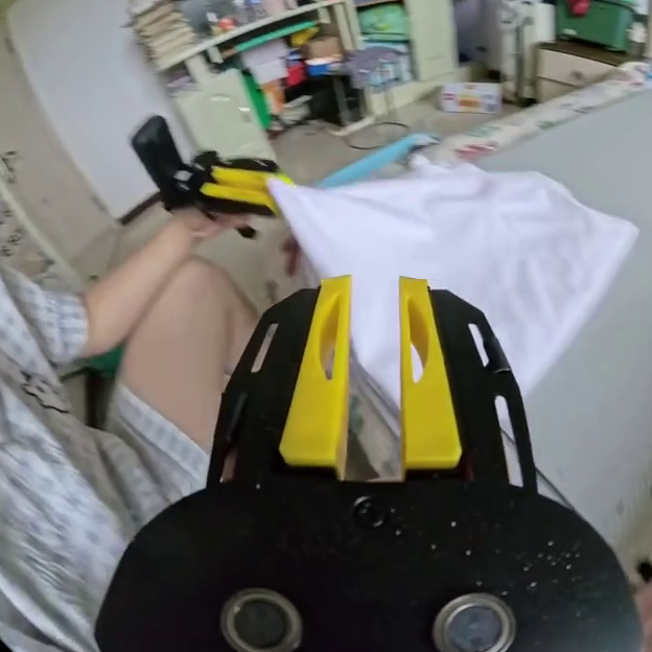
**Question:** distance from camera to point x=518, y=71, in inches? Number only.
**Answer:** 67

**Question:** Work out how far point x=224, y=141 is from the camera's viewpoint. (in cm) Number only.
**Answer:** 231

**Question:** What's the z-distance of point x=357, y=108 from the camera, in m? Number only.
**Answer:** 2.40

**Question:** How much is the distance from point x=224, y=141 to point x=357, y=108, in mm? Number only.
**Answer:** 1340

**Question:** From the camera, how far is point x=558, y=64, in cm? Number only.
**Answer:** 126

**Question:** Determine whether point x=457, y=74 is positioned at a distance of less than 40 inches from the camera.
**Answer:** no

